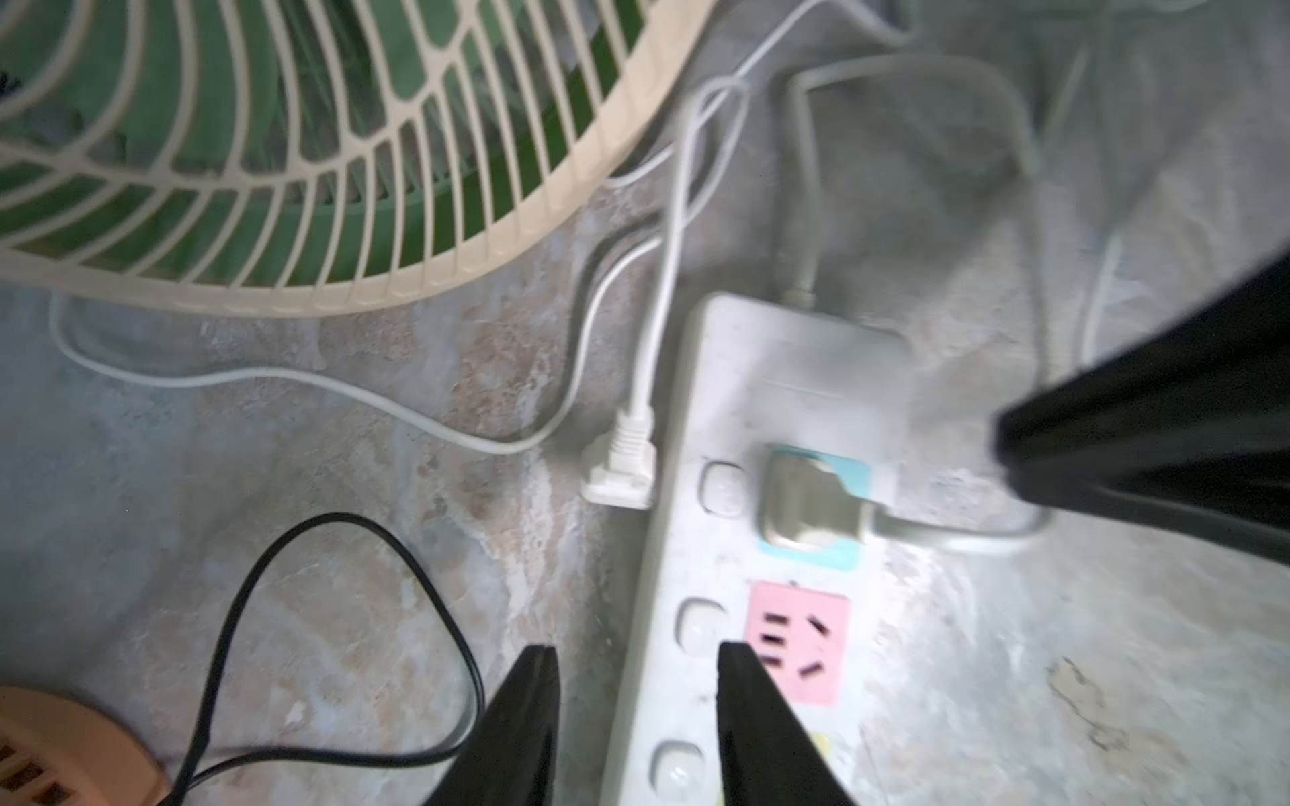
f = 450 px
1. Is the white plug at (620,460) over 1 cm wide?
Yes
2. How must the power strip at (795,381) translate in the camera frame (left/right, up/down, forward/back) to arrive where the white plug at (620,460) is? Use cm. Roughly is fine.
left: 6, then down: 2, then forward: 0
